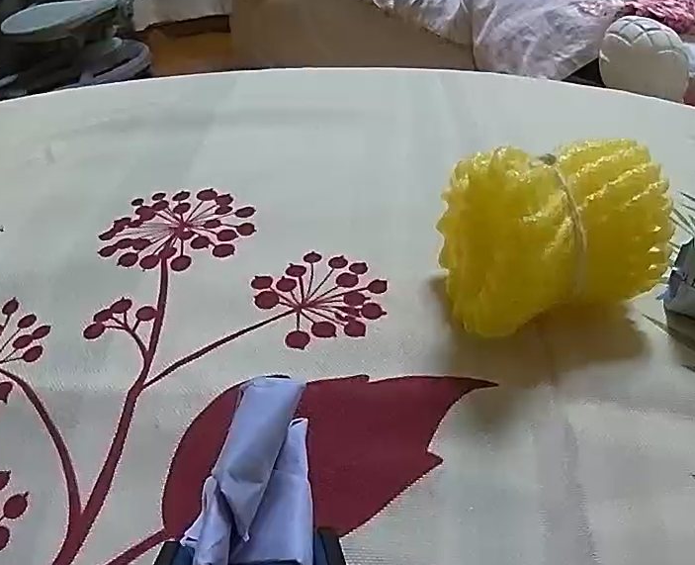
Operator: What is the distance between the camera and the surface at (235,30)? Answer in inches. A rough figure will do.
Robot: 82 inches
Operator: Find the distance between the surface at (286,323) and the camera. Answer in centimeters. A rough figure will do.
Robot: 17 centimeters
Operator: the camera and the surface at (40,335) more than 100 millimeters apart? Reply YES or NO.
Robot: YES
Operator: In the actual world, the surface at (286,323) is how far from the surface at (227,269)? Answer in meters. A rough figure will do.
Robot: 0.03 meters
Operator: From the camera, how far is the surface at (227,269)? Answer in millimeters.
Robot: 190 millimeters
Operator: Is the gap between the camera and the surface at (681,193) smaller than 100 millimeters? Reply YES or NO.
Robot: NO
